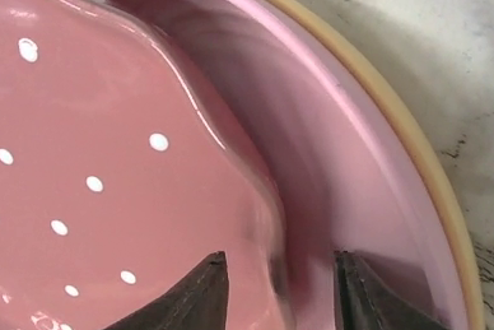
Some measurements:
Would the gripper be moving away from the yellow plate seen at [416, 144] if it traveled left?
yes

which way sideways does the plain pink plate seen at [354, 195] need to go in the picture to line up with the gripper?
left

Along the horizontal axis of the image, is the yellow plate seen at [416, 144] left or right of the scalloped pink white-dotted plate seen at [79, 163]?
right

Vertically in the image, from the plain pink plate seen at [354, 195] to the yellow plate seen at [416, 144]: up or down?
up

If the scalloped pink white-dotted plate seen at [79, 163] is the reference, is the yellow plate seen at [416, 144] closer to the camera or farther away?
closer

